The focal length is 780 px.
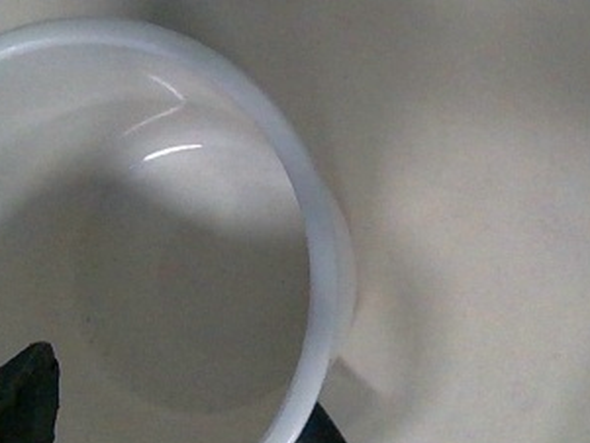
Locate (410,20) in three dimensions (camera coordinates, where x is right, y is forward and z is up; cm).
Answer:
(3.3, 21.8, 5.7)

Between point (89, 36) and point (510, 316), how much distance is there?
0.424 ft

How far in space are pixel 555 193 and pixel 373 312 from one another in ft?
0.192

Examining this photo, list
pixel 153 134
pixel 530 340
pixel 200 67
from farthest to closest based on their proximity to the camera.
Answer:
pixel 153 134 → pixel 530 340 → pixel 200 67

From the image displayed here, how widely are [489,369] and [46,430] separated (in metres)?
0.136

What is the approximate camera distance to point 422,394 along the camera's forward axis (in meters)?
0.207

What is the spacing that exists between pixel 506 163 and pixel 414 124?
0.089ft

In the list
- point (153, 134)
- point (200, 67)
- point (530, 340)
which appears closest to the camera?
point (200, 67)

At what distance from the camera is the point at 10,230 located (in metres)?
0.186

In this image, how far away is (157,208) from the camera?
224 mm

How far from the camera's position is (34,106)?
0.526 feet

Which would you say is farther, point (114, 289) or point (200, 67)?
point (114, 289)

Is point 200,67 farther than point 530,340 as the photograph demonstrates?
No

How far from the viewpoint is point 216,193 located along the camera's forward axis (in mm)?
222

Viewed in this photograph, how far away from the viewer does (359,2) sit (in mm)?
221

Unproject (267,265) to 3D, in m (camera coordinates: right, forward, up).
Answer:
(-0.007, 0.217, -0.012)

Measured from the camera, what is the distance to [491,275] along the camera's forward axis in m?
0.207

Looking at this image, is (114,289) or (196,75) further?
(114,289)

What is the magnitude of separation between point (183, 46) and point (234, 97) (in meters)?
0.013

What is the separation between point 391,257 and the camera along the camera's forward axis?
0.212 m

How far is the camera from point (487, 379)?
20.5 cm

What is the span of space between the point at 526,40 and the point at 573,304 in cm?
7.3

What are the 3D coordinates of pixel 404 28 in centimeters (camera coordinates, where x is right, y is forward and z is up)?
(3.1, 21.8, 5.5)
